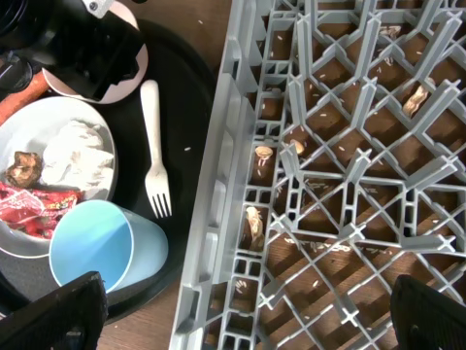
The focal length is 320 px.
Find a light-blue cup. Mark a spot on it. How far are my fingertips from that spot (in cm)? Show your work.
Where the fingertips would meet: pixel (243, 290), depth ≈ 9.5 cm
Light-blue cup: pixel (109, 242), depth ≈ 31.0 cm
Ahead = object depth − fingertip depth = 31.0 − 9.5 = 21.5 cm
Right of the fingertips ≈ -13.3 cm
Down from the fingertips ≈ 3.2 cm
Total distance = √(ahead² + right² + down²) = √(21.5² + (-13.3)² + 3.2²) = 25.5 cm
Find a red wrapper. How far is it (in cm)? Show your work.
Location: (29, 209)
Opposite edges: (30, 234), (35, 190)
Apparent size = √((35 − 30)² + (234 − 190)²) = 44 px
True size ≈ 5.0 cm
Depth = focal length × true size / apparent size = 320 × 5.0 / 44 = 36.4 cm
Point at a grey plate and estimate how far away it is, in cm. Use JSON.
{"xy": [34, 125], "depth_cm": 38.4}
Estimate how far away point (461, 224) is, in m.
0.263
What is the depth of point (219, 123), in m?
0.237
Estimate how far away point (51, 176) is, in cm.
36.0
